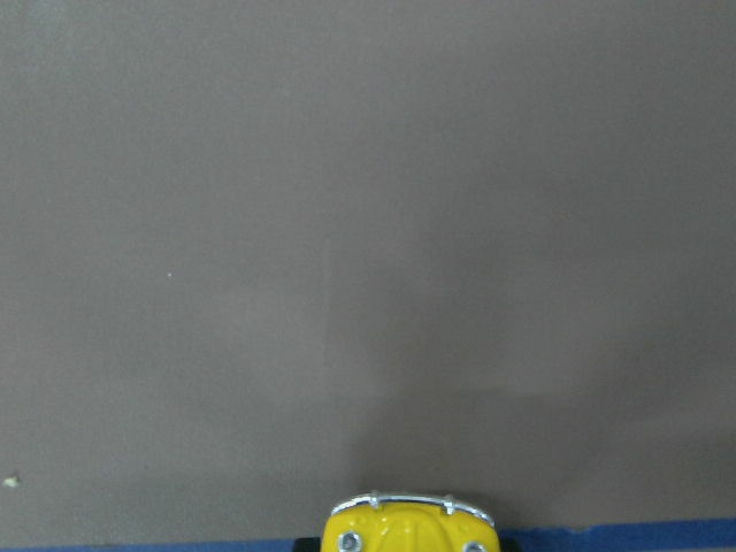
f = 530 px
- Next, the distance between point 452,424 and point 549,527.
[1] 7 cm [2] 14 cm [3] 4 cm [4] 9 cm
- [3]
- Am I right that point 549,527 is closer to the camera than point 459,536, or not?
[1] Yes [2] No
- [2]
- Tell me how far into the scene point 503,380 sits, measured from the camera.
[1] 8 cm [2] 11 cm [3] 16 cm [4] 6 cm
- [3]
